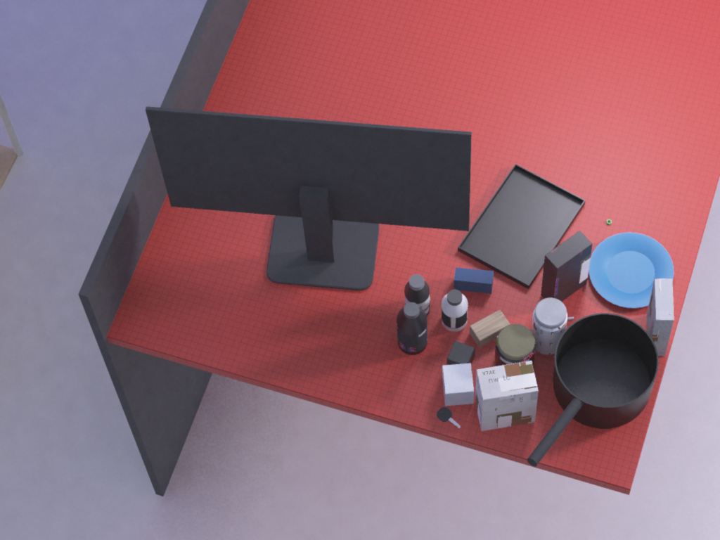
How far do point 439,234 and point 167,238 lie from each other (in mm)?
564

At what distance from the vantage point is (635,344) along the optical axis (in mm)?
3790

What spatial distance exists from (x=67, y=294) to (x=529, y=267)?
59.75 inches

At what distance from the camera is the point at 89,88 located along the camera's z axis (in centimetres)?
523.7

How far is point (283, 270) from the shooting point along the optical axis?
154.51 inches

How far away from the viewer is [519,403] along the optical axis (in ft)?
12.023

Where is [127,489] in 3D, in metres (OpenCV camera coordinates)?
(-0.571, 0.538, 4.707)

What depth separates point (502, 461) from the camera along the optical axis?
4.700 m

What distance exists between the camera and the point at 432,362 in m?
3.829

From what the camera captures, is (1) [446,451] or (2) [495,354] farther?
(1) [446,451]

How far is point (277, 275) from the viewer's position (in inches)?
154.30

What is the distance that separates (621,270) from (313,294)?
2.065 feet

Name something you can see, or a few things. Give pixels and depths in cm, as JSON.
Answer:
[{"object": "key", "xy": [446, 416], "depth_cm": 377.2}, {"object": "bottle", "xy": [454, 311], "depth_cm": 378.5}]

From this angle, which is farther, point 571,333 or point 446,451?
point 446,451

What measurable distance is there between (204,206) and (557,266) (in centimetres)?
71.2

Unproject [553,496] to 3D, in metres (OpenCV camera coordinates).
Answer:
(0.471, 0.549, 4.655)

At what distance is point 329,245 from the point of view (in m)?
3.862

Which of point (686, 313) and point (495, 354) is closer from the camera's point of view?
point (495, 354)
